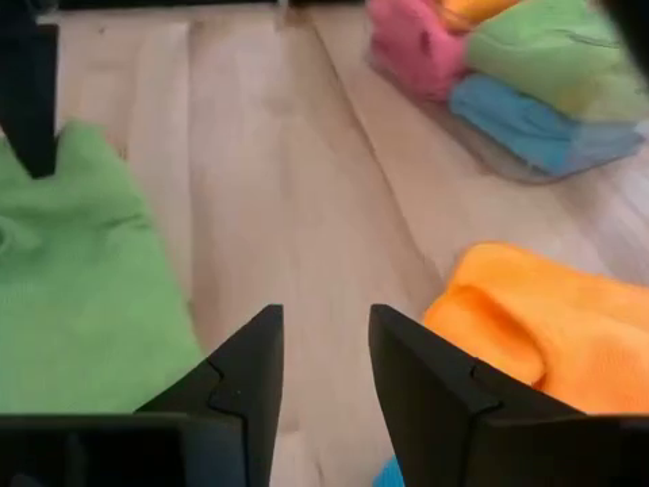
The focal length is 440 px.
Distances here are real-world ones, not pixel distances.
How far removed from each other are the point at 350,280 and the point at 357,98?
198 millimetres

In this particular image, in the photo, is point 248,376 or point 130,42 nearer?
point 248,376

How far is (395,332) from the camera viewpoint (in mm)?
90

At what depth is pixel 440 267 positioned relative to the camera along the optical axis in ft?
0.891

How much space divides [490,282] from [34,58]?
10.37 inches

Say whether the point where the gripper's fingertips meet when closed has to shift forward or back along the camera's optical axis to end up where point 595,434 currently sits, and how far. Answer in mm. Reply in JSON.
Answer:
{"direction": "back", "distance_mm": 68}

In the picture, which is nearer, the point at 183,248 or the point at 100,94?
the point at 183,248

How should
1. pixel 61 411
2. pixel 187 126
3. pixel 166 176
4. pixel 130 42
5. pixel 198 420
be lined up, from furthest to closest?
1. pixel 130 42
2. pixel 187 126
3. pixel 166 176
4. pixel 61 411
5. pixel 198 420

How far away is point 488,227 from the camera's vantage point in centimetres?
29.8

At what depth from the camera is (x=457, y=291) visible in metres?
0.247

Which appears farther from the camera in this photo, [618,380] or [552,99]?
[552,99]

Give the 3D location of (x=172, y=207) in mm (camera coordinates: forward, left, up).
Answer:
(283, 100, 24)

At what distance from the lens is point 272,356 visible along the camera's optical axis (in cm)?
7.9

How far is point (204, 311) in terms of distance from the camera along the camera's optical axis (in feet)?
0.769

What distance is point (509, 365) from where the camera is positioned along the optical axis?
0.683ft

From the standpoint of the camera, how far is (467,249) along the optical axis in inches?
11.15

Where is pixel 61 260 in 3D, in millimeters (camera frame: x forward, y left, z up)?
(233, 146, -9)

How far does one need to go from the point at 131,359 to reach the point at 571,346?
0.688 feet

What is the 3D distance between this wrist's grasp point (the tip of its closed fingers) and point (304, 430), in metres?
0.113

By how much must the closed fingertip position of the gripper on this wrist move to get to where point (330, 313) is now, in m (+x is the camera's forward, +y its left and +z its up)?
(0.133, -0.001, -0.019)

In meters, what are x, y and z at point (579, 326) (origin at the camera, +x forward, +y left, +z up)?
(0.224, -0.124, -0.041)

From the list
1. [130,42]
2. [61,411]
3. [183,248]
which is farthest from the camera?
[130,42]

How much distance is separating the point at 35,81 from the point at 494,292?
260 mm

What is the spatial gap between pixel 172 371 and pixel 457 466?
17.0 centimetres

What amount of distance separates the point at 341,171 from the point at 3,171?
210mm

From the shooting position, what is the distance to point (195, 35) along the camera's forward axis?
0.442 m

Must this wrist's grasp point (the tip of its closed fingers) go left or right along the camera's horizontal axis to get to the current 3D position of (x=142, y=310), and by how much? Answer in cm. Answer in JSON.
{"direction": "left", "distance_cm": 9.8}
